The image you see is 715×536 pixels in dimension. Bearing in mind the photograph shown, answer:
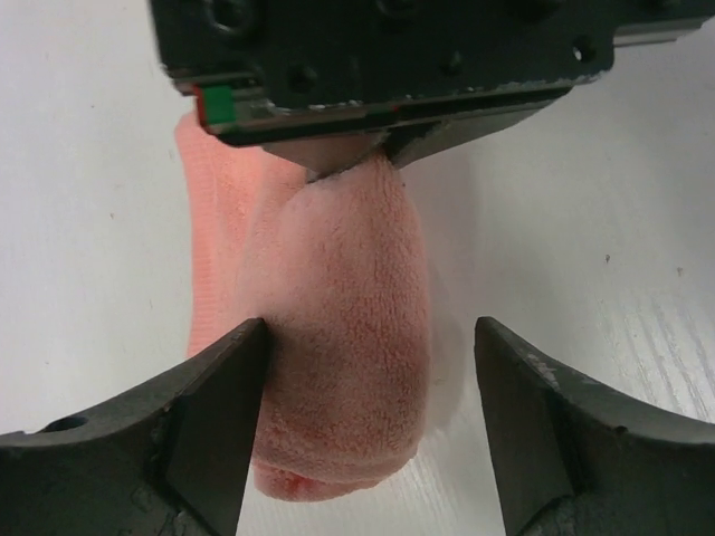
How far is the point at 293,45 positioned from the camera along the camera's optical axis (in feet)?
0.203

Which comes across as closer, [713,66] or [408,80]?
[408,80]

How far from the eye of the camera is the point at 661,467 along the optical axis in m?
0.050

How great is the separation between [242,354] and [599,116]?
134 mm

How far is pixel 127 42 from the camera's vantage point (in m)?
0.236

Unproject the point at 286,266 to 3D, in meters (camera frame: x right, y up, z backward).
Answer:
(-0.020, 0.000, -0.140)

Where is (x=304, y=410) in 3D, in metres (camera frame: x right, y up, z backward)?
(-0.015, -0.040, -0.137)

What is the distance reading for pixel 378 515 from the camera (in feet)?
0.571

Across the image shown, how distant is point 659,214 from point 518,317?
54 millimetres

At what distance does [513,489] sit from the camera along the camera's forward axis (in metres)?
0.105

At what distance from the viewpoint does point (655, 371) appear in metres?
0.144

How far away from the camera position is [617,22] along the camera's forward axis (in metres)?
0.067

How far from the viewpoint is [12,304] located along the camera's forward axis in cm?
25.3

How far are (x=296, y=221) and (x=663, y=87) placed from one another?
0.123m

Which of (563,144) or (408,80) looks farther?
(563,144)

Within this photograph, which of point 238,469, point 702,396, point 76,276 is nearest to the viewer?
point 238,469

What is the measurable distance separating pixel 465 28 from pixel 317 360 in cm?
9.6

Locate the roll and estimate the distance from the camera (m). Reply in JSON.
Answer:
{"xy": [343, 334], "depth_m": 0.133}
